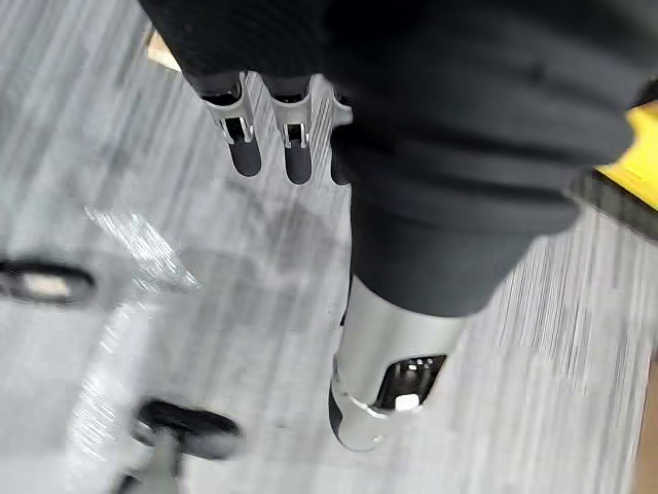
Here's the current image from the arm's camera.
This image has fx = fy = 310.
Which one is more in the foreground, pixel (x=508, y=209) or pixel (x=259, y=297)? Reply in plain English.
Pixel (x=508, y=209), by the look of it.

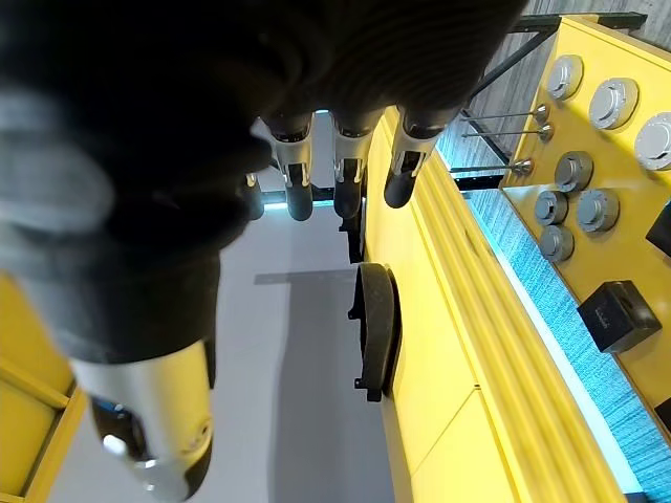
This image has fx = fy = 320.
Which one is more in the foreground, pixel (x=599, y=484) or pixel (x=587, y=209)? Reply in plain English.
Pixel (x=599, y=484), by the look of it.

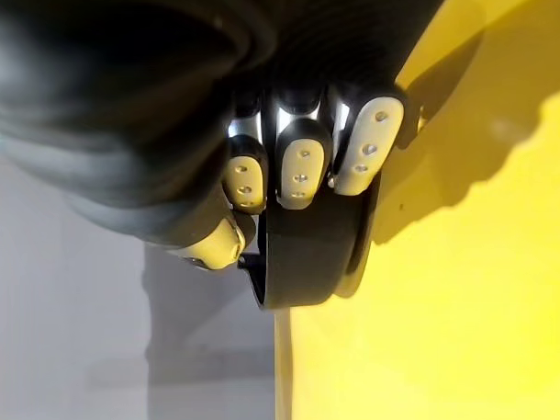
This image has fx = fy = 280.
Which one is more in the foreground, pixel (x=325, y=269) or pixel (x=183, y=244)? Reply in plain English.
Pixel (x=183, y=244), by the look of it.

